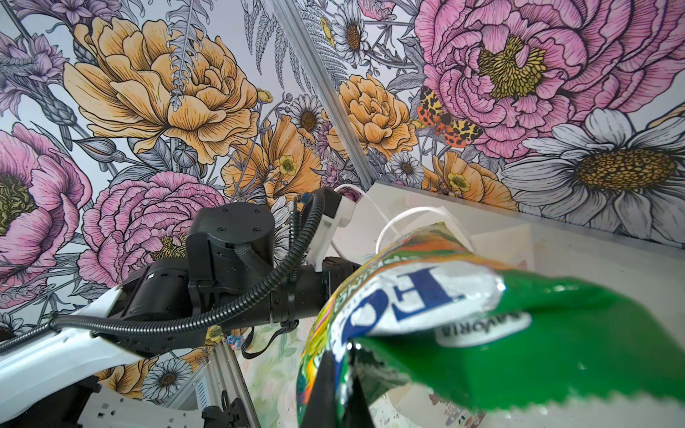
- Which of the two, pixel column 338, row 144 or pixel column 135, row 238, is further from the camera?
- pixel column 338, row 144
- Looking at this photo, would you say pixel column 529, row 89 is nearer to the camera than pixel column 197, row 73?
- yep
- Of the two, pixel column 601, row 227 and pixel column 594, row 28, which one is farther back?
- pixel column 601, row 227
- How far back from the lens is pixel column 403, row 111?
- 589 millimeters
